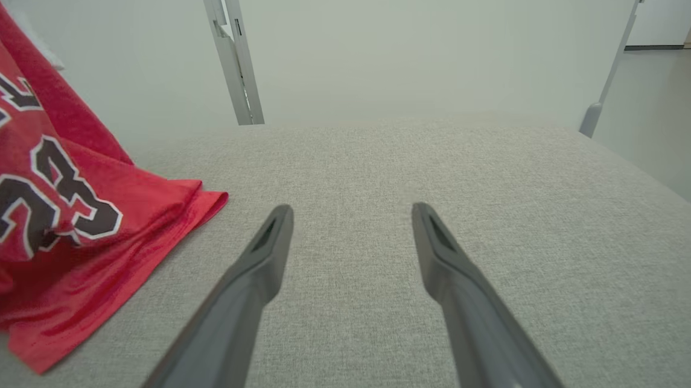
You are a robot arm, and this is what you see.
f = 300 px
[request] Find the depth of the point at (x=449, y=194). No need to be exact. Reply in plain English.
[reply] Looking through the camera, the point at (x=449, y=194) is about 0.29 metres away.
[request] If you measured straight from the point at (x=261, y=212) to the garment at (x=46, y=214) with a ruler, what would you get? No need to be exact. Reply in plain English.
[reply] From the point at (x=261, y=212) to the garment at (x=46, y=214) it is 0.15 metres.
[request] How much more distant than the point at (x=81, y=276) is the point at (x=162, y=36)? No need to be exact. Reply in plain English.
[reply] Compared with the point at (x=81, y=276), the point at (x=162, y=36) is farther from the lens by 0.48 metres.
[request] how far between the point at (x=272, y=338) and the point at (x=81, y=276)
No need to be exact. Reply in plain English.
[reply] The real-world distance between the point at (x=272, y=338) and the point at (x=81, y=276) is approximately 0.15 metres.
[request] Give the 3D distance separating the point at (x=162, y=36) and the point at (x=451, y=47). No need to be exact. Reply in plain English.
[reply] The segment joining the point at (x=162, y=36) and the point at (x=451, y=47) has a length of 0.71 metres.
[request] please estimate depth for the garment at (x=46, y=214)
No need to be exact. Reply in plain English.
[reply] In this image, the depth of the garment at (x=46, y=214) is roughly 0.18 metres.
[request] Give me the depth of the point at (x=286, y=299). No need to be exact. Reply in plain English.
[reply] The picture puts the point at (x=286, y=299) at a depth of 0.21 metres.
